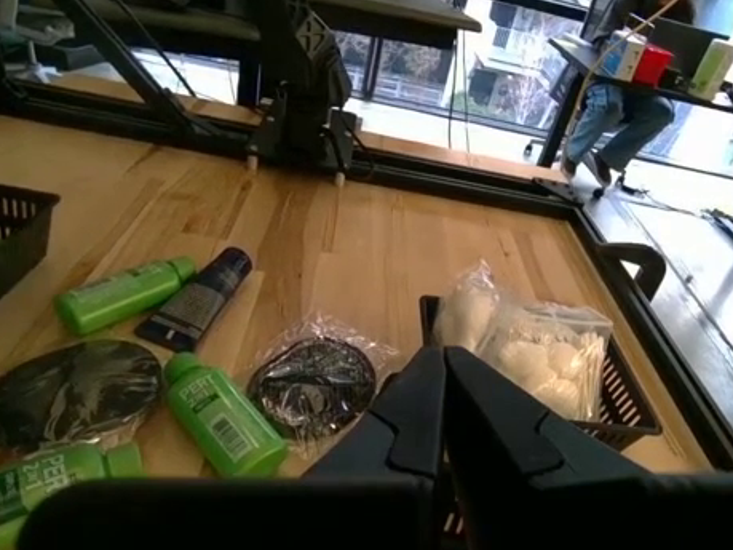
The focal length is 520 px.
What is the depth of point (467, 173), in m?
0.723
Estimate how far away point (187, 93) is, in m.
0.782
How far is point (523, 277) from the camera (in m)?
0.557
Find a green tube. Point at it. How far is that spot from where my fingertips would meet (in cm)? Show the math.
Where the fingertips would meet: at (450, 364), depth ≈ 10.9 cm
Green tube: at (110, 299), depth ≈ 36.5 cm
Ahead = object depth − fingertip depth = 36.5 − 10.9 = 25.6 cm
Right of the fingertips ≈ -21.5 cm
Down from the fingertips ≈ -0.1 cm
Distance = √(ahead² + right² + down²) = √(25.6² + (-21.5)² + (-0.1)²) = 33.4 cm
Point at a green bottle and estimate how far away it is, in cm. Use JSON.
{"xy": [241, 445], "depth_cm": 29.2}
